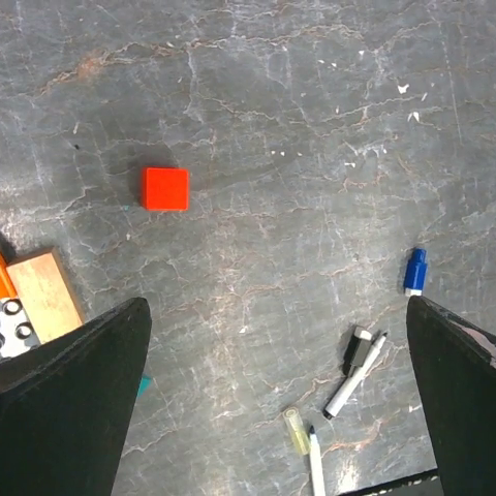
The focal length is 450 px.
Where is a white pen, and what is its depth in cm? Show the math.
Position in the image: (361, 371)
Opposite edges: (326, 417), (387, 334)
Size in the image = √((387 - 326)² + (417 - 334)²) = 103 px
True size ≈ 8.5 cm
Distance = focal length × true size / size in the image = 450 × 8.5 / 103 = 37.1 cm
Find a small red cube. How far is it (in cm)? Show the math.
Position in the image: (163, 181)
Opposite edges: (142, 189), (188, 189)
Size in the image = 188 - 142 = 46 px
True size ≈ 2.7 cm
Distance = focal length × true size / size in the image = 450 × 2.7 / 46 = 26.4 cm
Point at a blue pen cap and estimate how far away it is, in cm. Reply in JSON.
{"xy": [415, 271], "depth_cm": 37.5}
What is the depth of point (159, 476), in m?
0.320
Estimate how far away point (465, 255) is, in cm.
41.0
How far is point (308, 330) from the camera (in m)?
0.353
